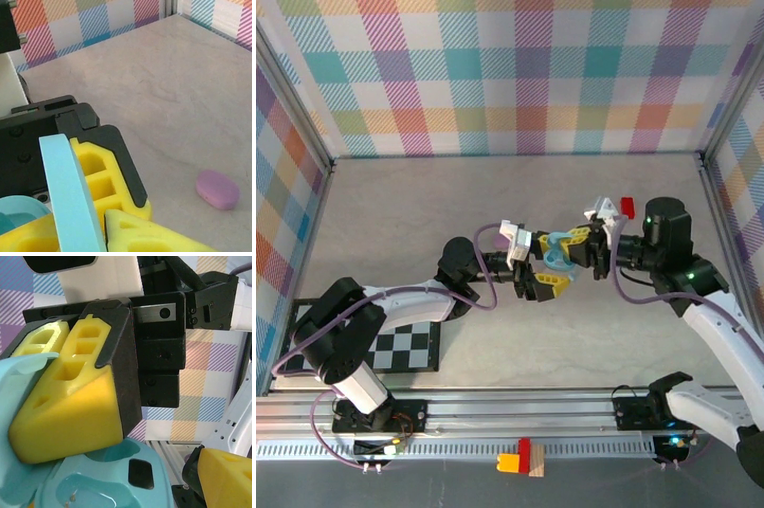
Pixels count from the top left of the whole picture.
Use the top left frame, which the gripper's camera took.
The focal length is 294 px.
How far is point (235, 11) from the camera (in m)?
0.690
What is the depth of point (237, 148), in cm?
47.4
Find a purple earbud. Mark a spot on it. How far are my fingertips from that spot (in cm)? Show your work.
Where the fingertips would meet: at (95, 223), depth ~ 9.3 cm
Purple earbud: at (219, 189), depth ~ 39.9 cm
Forward = object depth - fingertip depth = 39.9 - 9.3 = 30.6 cm
Right of the fingertips ~ 17.5 cm
Down from the fingertips ~ 6.9 cm
Straight-line distance = sqrt(forward**2 + right**2 + down**2) = sqrt(30.6**2 + 17.5**2 + 6.9**2) = 35.9 cm
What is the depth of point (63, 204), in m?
0.064
